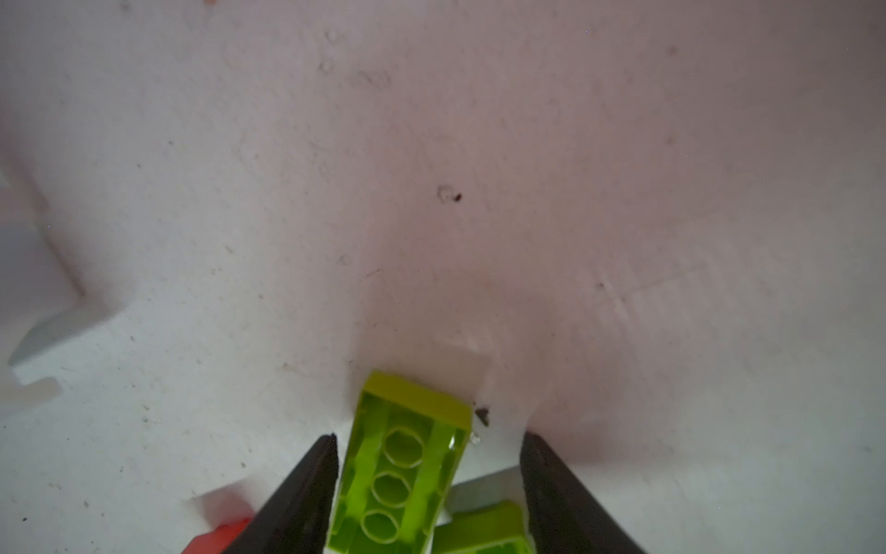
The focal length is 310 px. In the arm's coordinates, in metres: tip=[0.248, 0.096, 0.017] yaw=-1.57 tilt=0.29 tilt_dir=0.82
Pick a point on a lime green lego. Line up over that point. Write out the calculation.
Lime green lego: at (410, 431)
Spot straight below the gripper: (422, 452)
Error right in the image: about -0.002 m
Error up in the image: about 0.010 m
Image right, in the arm's axes = (cos(yaw), sin(yaw)) = (cos(-1.57), sin(-1.57)) = (0.001, -1.000)
Image up, in the arm's axes = (-sin(yaw), cos(yaw)) = (1.000, 0.001)
Move = error right * image right + error up * image up = -0.002 * (0.001, -1.000) + 0.010 * (1.000, 0.001) = (0.010, 0.002) m
Goal = tip + move = (0.248, 0.096) + (0.010, 0.002) = (0.258, 0.098) m
Length of the move = sqrt(0.010^2 + 0.002^2) = 0.010 m
Lined up before the move (within 0.02 m)? 0.010 < 0.02, so yes
